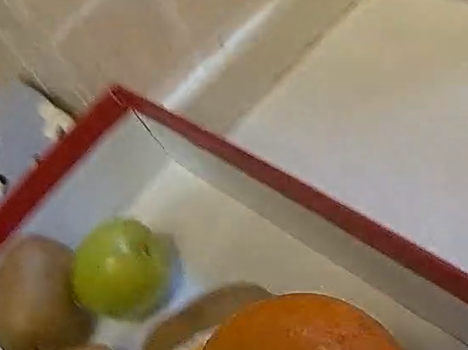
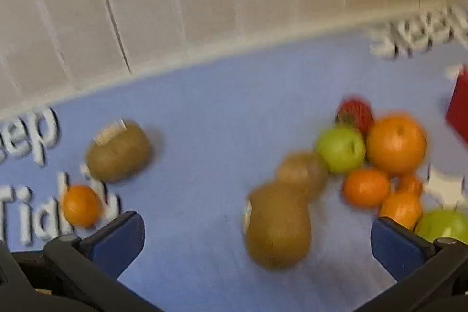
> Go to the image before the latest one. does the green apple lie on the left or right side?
Left
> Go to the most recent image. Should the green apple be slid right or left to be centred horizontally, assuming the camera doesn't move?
Left
